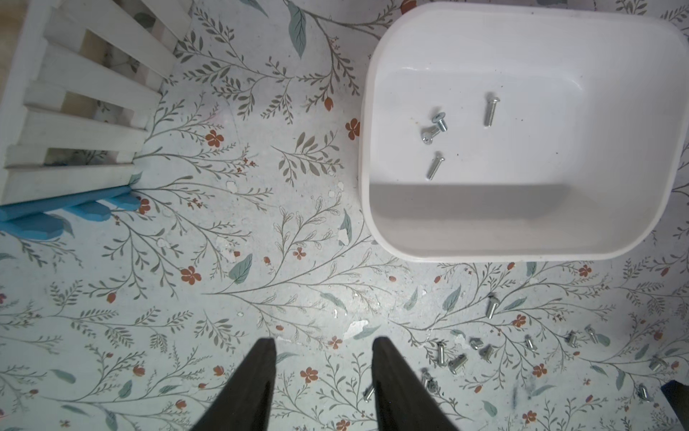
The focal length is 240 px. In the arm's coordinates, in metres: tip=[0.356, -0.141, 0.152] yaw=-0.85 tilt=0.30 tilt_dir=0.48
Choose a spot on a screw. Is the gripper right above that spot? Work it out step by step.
Screw: at (493, 99)
Spot straight below the gripper: (319, 239)
Gap right in the image ≈ 0.158 m
Gap up in the image ≈ 0.122 m
Image right, in the arm's axes = (cos(yaw), sin(yaw)) = (cos(-0.85), sin(-0.85)) = (0.660, -0.751)
Image up, in the arm's axes = (-sin(yaw), cos(yaw)) = (0.751, 0.660)
Move = gap right × image right + gap up × image up = 0.158 × (0.660, -0.751) + 0.122 × (0.751, 0.660) = (0.196, -0.038) m
New position = tip + move = (0.356, -0.141) + (0.196, -0.038) = (0.552, -0.179) m
Distance to move = √(0.196² + (-0.038)²) = 0.200 m
Lined up (within 0.02 m)? 0.200 ≥ 0.02, so no
